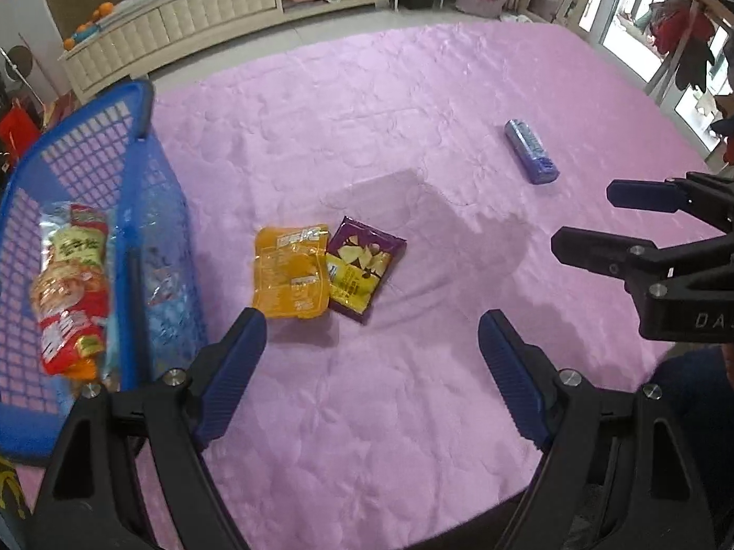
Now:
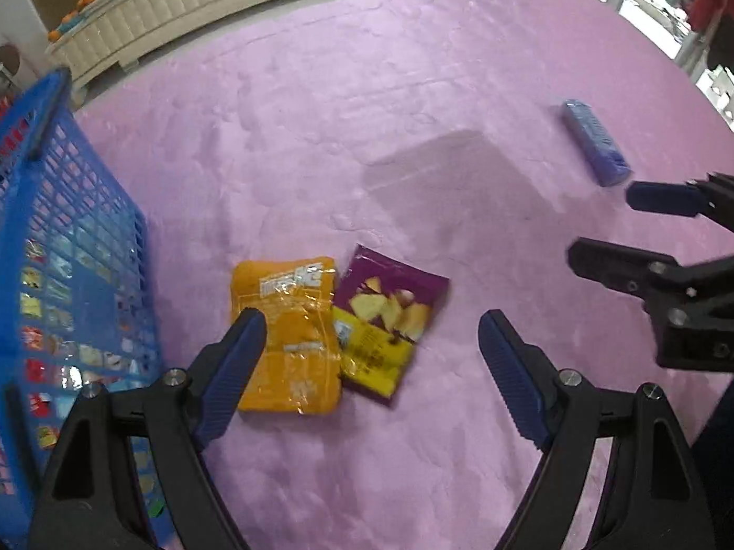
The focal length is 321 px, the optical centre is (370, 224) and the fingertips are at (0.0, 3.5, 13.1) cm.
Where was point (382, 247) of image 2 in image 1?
[361, 218]
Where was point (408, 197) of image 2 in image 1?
[381, 188]
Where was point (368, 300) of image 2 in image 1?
[350, 250]
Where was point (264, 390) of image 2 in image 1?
[274, 308]
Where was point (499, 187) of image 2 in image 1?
[448, 183]
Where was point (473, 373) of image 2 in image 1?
[422, 304]
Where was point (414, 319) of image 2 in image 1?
[380, 262]
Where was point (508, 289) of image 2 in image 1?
[449, 249]
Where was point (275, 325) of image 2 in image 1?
[287, 265]
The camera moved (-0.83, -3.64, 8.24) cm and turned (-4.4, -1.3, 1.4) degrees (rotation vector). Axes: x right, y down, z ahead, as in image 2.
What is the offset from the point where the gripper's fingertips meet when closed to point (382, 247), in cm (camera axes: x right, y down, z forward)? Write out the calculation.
In image 1: (361, 218)
Lens distortion: small
Corrected for the turn = (361, 218) rotated by (4.4, 1.3, -1.4) degrees = (368, 193)
Parallax in y = 193 - 247 = -54 px
Pixels from centre = 193 - 224 = -31 px
Depth = (focal length * move down - pixels from centre * move ahead) / parallax = (321 * (-3.64) - (-31) * 8.24) / (-54) = (-1168.44 - (-255.44)) / (-54) = -913 / (-54) = 16.9 cm
Right of the camera = (x - centre x) * depth / focal length = (382 - 370) * 16.9 / 321 = 0.6 cm
Down from the camera = (y - centre y) * depth / focal length = (247 - 224) * 16.9 / 321 = 1.2 cm
From the fingertips = (right, down, depth) - fingertips = (0.6, 1.2, 16.9) - (0.0, 3.5, 13.1) = (0.6, -2.3, 3.8) cm
Would the fingertips close on that exact spot? no
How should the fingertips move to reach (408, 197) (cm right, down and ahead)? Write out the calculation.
In image 1: (381, 188)
Lens distortion: small
Corrected for the turn = (381, 188) rotated by (4.4, 1.3, -1.4) degrees = (387, 162)
Parallax in y = 162 - 197 = -35 px
Pixels from centre = 162 - 224 = -62 px
Depth = (focal length * move down - pixels from centre * move ahead) / parallax = (321 * (-3.64) - (-62) * 8.24) / (-35) = (-1168.44 - (-510.88)) / (-35) = -657.56 / (-35) = 18.8 cm
Right of the camera = (x - centre x) * depth / focal length = (408 - 370) * 18.8 / 321 = 2.2 cm
Down from the camera = (y - centre y) * depth / focal length = (197 - 224) * 18.8 / 321 = -1.6 cm
From the fingertips = (right, down, depth) - fingertips = (2.2, -1.6, 18.8) - (0.0, 3.5, 13.1) = (2.2, -5.1, 5.7) cm
Would the fingertips close on that exact spot? no
